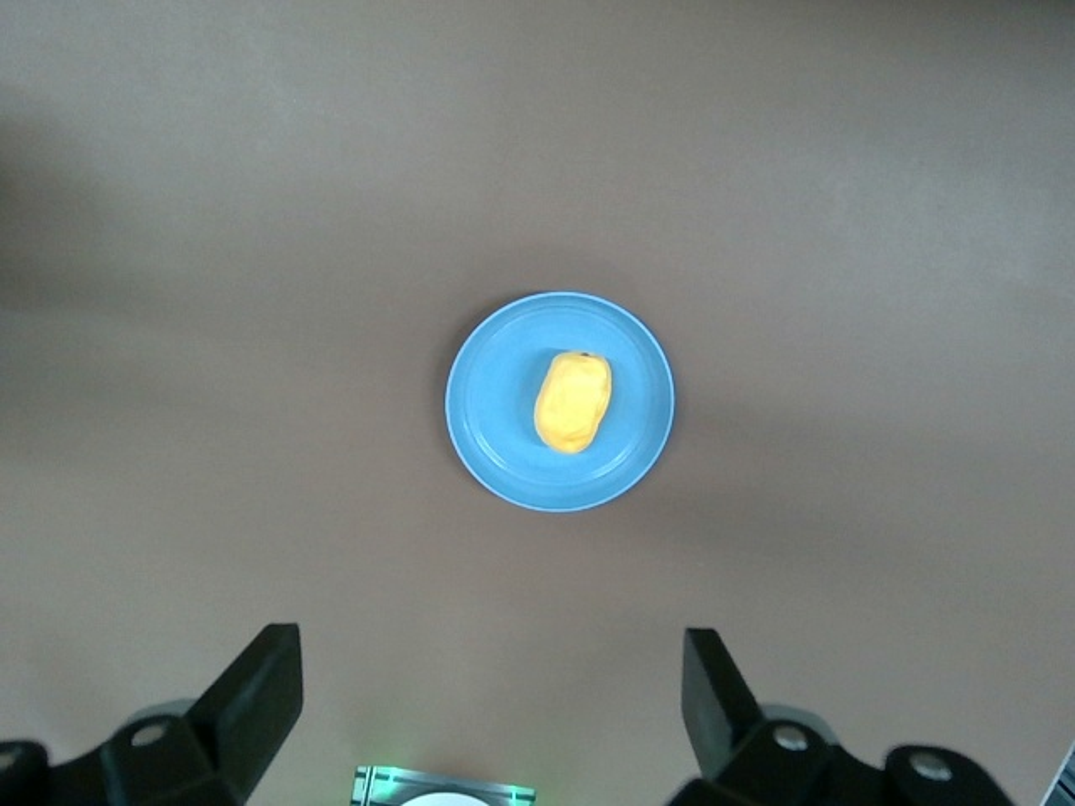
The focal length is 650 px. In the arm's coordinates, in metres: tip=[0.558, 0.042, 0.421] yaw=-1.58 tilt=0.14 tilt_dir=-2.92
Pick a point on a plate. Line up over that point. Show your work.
Plate: pixel (501, 365)
Where the gripper would land: (509, 357)
Offset right in the image ≈ -0.007 m
Offset up in the image ≈ -0.007 m
Image right, in the arm's axes = (cos(yaw), sin(yaw)) = (cos(-1.58), sin(-1.58)) = (-0.009, -1.000)
Image up, in the arm's axes = (-sin(yaw), cos(yaw)) = (1.000, -0.009)
Move = offset right × image right + offset up × image up = -0.007 × (-0.009, -1.000) + (-0.007) × (1.000, -0.009) = (-0.007, 0.007) m
Target = tip + move = (0.558, 0.042) + (-0.007, 0.007) = (0.551, 0.049) m
Length of the move = √((-0.007)² + 0.007²) = 0.010 m
Lined up before moving (within 0.02 m)? 0.010 < 0.02, so yes
